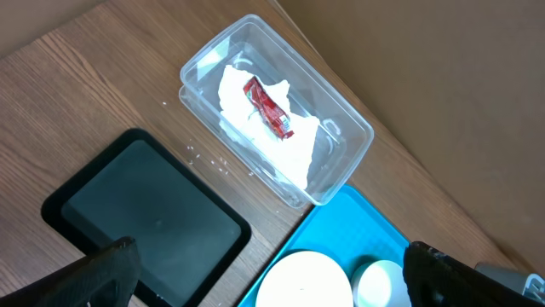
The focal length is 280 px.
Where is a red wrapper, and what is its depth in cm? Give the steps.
Location: (273, 114)
Edge pixels: (247, 83), (290, 136)
Apparent size = √((290 − 247)² + (136 − 83)²) = 68 px
True size ≈ 13.4 cm
Distance from the camera = focal length × true size ÷ apparent size = 280 × 13.4 ÷ 68 = 55.2 cm
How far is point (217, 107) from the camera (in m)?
0.53
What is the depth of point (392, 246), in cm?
59.1
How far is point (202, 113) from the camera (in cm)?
51.6
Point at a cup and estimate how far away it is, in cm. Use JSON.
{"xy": [379, 286], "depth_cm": 55.8}
